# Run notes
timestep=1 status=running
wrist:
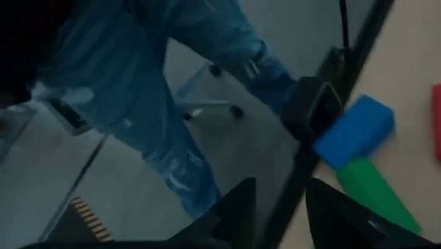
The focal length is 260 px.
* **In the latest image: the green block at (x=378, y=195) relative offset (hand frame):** Right: 72 mm, down: 38 mm, forward: 55 mm
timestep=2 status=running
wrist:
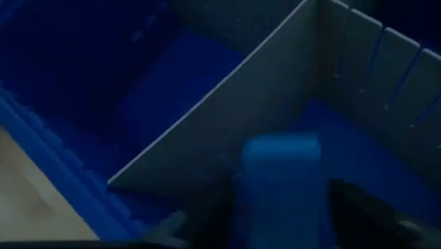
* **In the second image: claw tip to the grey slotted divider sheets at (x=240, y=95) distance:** 141 mm
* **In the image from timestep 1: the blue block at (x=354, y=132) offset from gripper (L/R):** Right: 65 mm
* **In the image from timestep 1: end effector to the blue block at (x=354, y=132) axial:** 95 mm
